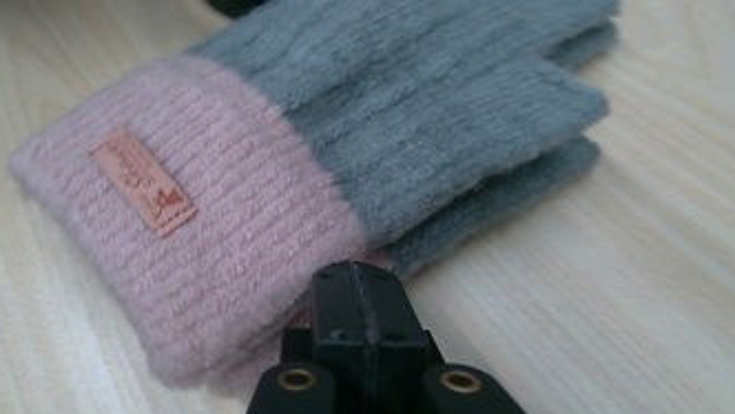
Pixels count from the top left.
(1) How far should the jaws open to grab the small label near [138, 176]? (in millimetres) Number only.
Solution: 11
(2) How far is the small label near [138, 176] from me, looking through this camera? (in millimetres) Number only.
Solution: 111
